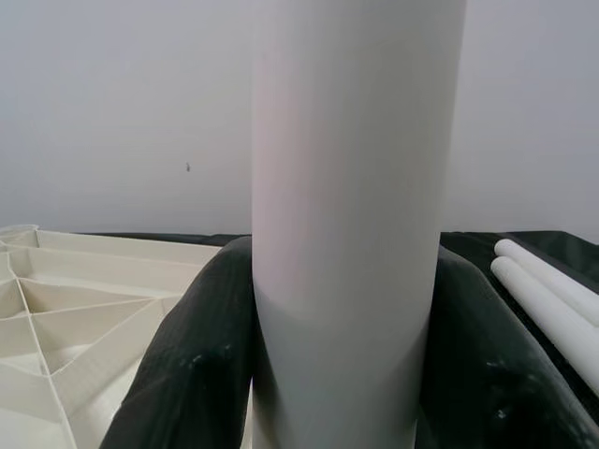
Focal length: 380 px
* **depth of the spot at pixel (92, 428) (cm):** 21
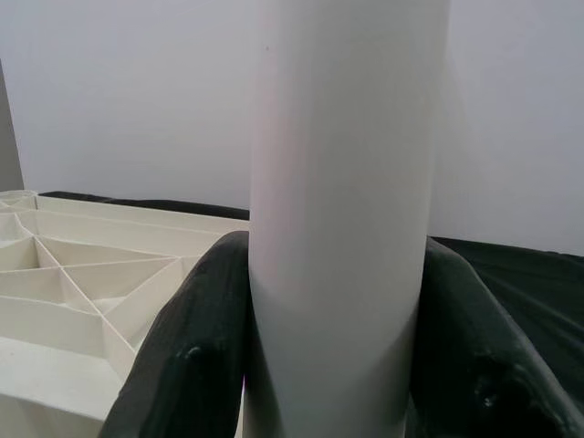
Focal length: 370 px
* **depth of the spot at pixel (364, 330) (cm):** 6
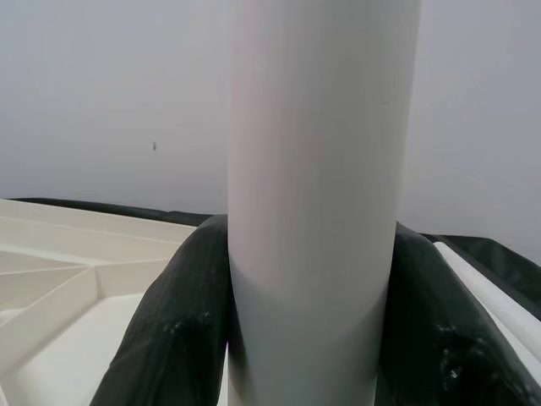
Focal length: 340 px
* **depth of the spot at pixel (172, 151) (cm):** 52
